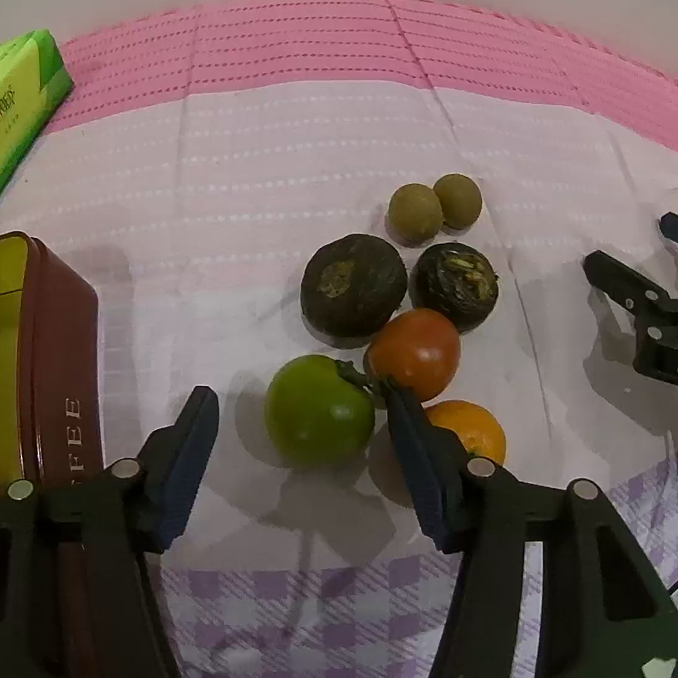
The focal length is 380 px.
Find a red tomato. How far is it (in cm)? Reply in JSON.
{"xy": [417, 350], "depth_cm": 12.1}
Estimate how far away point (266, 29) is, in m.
0.237
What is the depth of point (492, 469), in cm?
6.8
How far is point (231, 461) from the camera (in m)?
0.132
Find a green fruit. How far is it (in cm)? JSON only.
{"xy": [318, 416], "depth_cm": 10.8}
